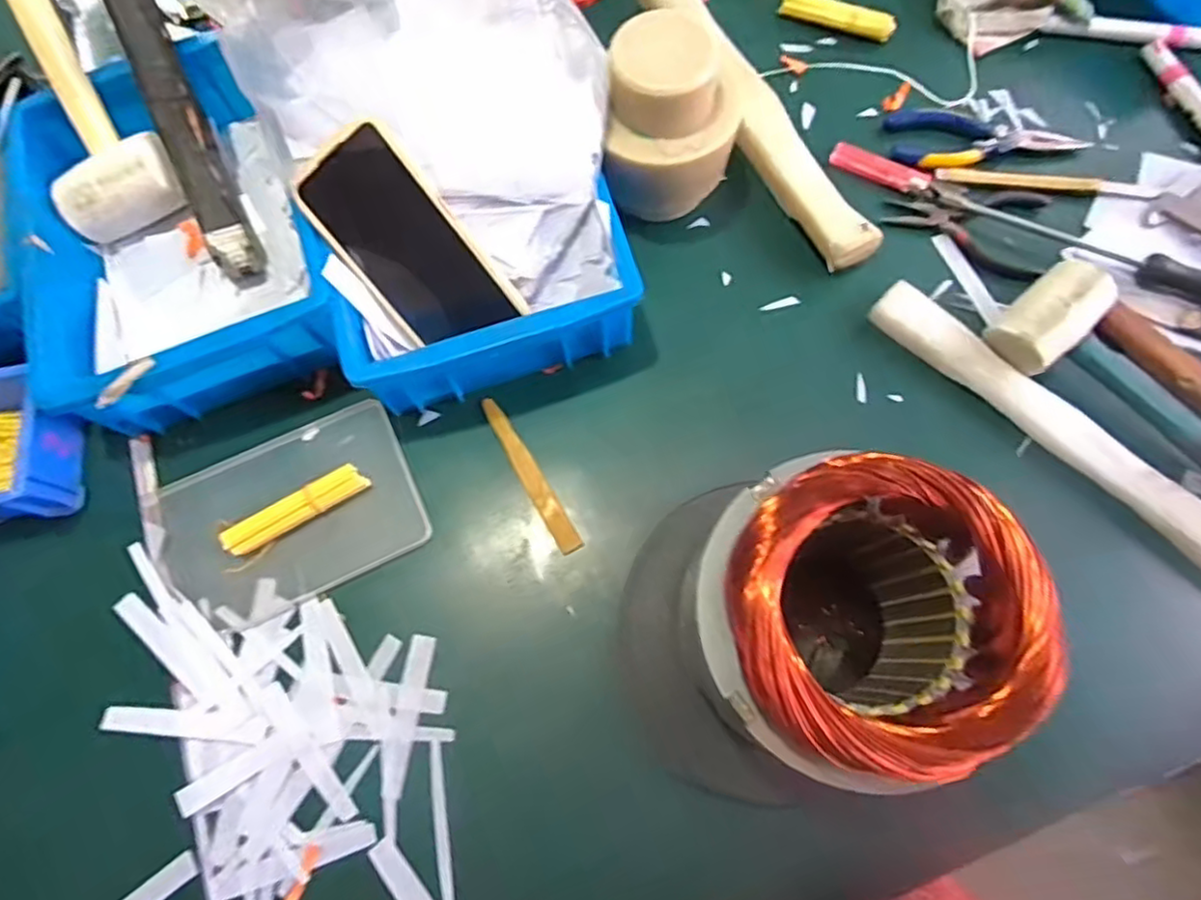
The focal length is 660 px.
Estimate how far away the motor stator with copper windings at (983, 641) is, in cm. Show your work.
Edges: (696, 622), (1063, 622)
Real size across the view ≈ 19.7 cm
Apparent size = 1063 - 696 = 367 px
Distance = focal length * real size / apparent size = 660 * 19.7 / 367 = 35.4 cm
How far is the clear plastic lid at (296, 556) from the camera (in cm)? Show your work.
Edges: (144, 541), (420, 495)
Real size across the view ≈ 19.8 cm
Apparent size = sqrt((420 - 144)^2 + (541 - 495)^2) = 280 px
Distance = focal length * real size / apparent size = 660 * 19.8 / 280 = 46.7 cm
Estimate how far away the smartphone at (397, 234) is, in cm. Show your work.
Edges: (328, 144), (480, 329)
Real size across the view ≈ 16.0 cm
Apparent size = sqrt((480 - 328)^2 + (329 - 144)^2) = 239 px
Distance = focal length * real size / apparent size = 660 * 16.0 / 239 = 44.2 cm
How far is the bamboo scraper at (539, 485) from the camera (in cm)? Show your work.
Edges: (485, 397), (574, 551)
Real size across the view ≈ 12.8 cm
Apparent size = sqrt((574 - 485)^2 + (551 - 397)^2) = 178 px
Distance = focal length * real size / apparent size = 660 * 12.8 / 178 = 47.5 cm
